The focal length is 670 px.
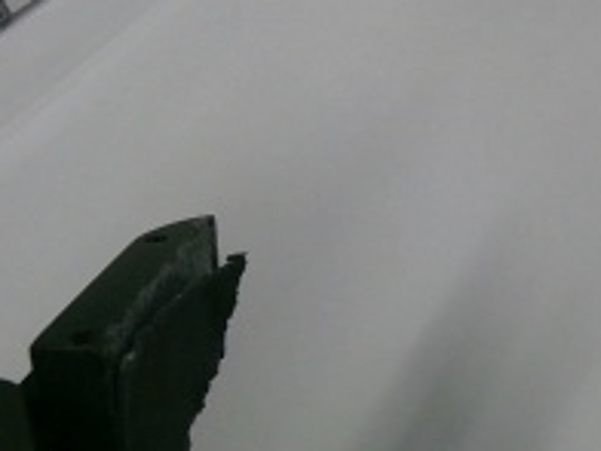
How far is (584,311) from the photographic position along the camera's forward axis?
7.15 inches

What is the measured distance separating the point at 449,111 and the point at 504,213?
42mm

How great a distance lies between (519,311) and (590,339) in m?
0.02

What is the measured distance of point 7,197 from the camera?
8.27 inches

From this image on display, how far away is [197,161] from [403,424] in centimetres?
10.2

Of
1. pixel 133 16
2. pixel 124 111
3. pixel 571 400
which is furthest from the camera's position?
pixel 133 16

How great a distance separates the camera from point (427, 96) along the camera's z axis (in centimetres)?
22.3

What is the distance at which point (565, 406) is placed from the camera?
0.554 ft

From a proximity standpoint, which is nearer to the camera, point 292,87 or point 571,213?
point 571,213

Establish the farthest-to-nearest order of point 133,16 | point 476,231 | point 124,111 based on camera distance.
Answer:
point 133,16 > point 124,111 > point 476,231

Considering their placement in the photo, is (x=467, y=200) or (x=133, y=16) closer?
(x=467, y=200)

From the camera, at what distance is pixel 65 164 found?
0.21 m

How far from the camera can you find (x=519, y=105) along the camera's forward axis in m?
0.22

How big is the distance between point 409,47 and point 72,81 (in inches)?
4.53

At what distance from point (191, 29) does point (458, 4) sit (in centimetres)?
9.8

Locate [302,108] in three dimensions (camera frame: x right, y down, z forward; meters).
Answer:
(0.001, -0.039, 0.222)

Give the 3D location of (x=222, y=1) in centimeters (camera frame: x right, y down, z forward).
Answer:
(-2.8, -8.2, 24.9)

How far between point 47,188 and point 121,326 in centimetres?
15.1

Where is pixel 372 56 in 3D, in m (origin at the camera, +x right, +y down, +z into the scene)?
(0.026, -0.059, 0.233)

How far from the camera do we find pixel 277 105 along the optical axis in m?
0.22

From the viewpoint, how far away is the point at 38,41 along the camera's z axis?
24.2cm

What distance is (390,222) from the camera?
19.9 cm

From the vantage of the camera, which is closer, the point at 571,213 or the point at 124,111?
the point at 571,213
